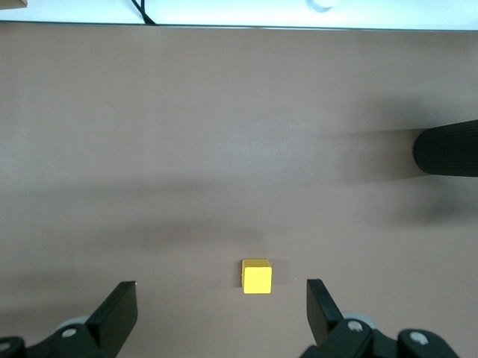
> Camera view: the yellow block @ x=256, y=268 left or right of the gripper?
right
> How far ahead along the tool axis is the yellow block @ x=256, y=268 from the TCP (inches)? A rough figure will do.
13 in
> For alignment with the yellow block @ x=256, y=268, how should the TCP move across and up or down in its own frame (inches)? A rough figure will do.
2 in to the right, 6 in down
